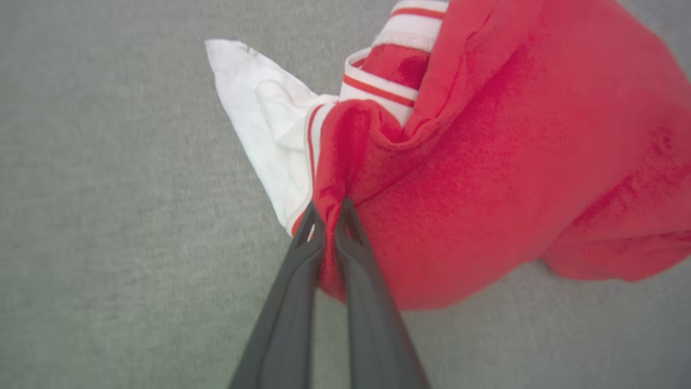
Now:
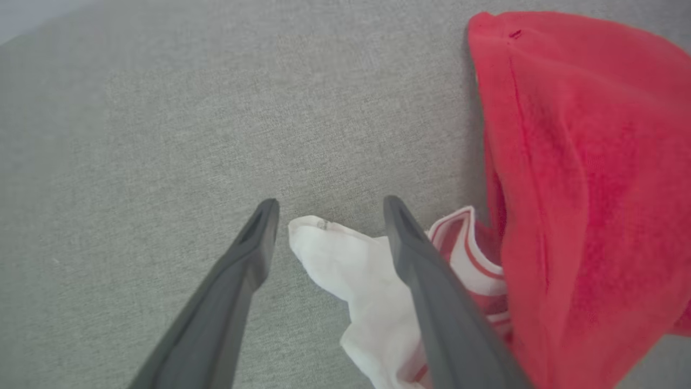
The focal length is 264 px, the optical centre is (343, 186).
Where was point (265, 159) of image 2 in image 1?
[174, 76]
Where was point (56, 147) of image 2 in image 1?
out of view
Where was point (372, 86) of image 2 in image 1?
[302, 27]
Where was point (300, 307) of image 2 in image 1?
[169, 224]
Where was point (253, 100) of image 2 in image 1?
[180, 26]
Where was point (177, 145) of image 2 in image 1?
[88, 56]
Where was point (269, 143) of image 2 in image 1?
[182, 62]
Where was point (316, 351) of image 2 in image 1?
[175, 278]
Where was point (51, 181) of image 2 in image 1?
out of view
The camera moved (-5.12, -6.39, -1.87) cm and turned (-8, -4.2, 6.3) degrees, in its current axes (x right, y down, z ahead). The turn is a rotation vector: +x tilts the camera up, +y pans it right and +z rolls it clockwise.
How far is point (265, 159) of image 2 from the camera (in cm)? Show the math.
Match in image 1: (174, 76)
Lens distortion: small
With the camera's turn undone = (174, 76) rotated by (8, 4.2, -6.3) degrees = (177, 55)
Shift in y = 55 - 159 = -104 px
Pixels from centre = 55 - 186 = -131 px
Depth = (focal length · move down - pixels from centre · move ahead) / shift = (264 · (-6.39) - (-131) · (-1.87)) / (-104) = (-1686.96 - 244.97) / (-104) = -1931.93 / (-104) = 18.6 cm
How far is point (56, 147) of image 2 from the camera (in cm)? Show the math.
Match in image 1: out of view, so can't triangulate
Depth by eye ≈ 20.2 cm
